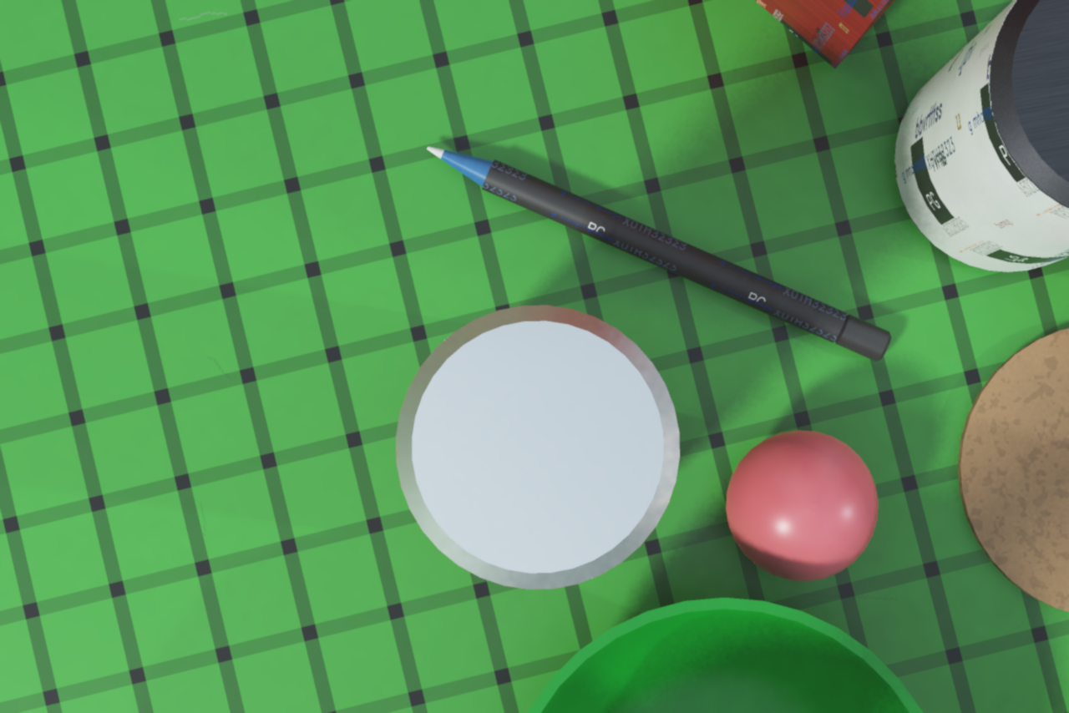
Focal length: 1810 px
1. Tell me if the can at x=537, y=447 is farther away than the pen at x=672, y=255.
Nope.
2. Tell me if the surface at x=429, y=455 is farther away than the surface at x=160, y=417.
Nope.
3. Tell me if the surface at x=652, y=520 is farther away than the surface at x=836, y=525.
Nope.
